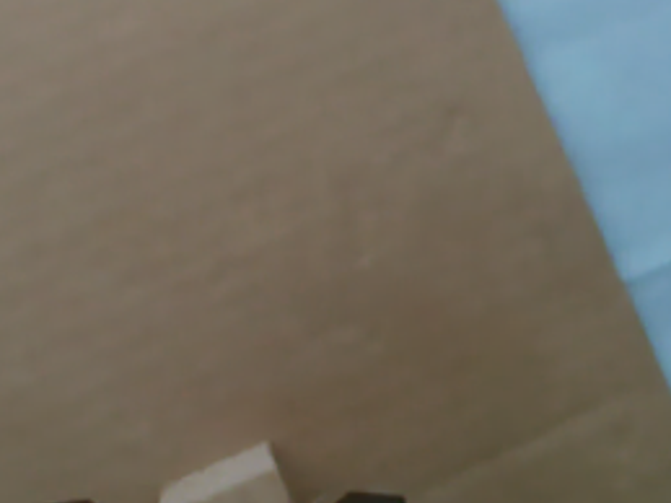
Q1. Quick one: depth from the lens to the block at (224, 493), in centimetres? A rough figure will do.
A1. 27

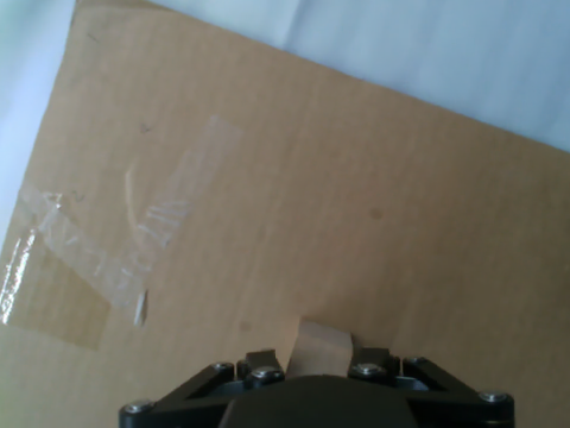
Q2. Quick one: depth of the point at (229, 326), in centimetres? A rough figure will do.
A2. 30

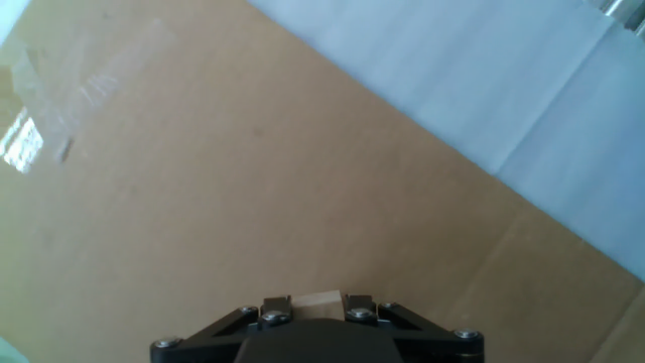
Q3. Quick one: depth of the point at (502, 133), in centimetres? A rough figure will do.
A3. 23

